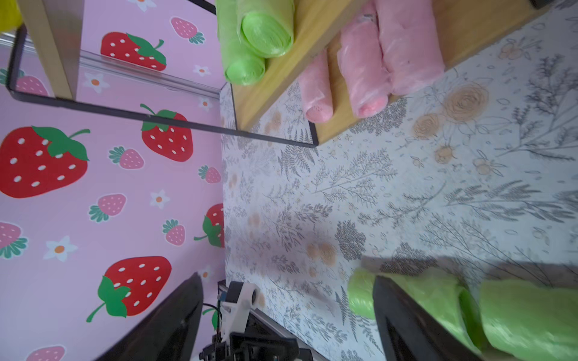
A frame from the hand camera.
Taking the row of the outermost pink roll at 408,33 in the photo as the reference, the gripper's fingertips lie below it.
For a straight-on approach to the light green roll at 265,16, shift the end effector 0.7 in to the left and 4.8 in up.
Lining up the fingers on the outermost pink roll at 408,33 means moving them 5.3 in to the right and 4.8 in up.
